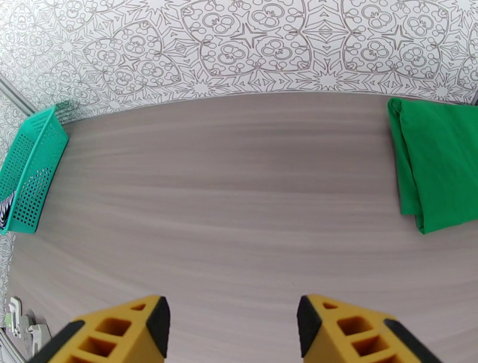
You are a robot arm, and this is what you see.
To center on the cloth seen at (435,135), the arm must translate right.
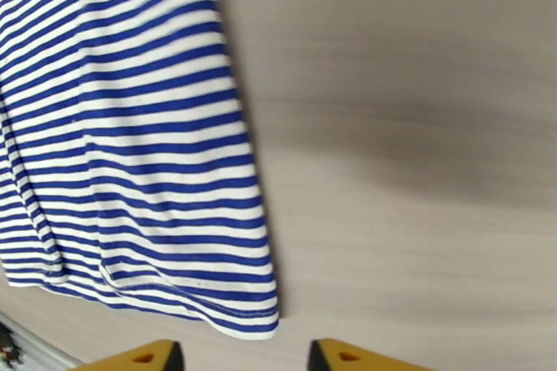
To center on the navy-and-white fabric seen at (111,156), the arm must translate left.
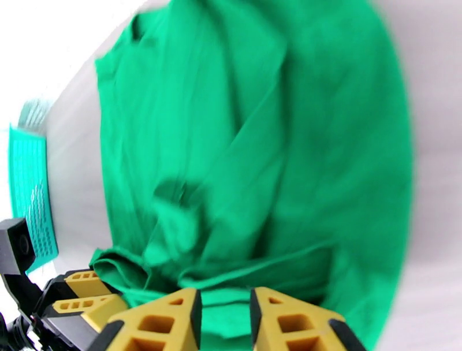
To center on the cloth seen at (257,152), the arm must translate right.
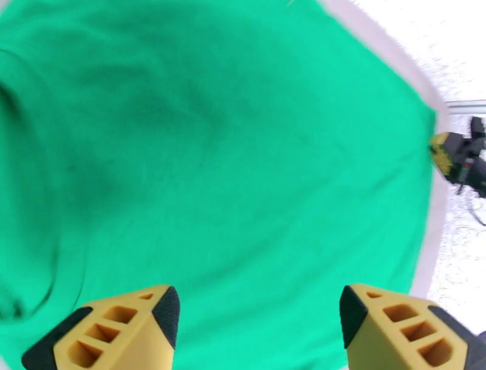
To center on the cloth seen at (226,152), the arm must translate left.
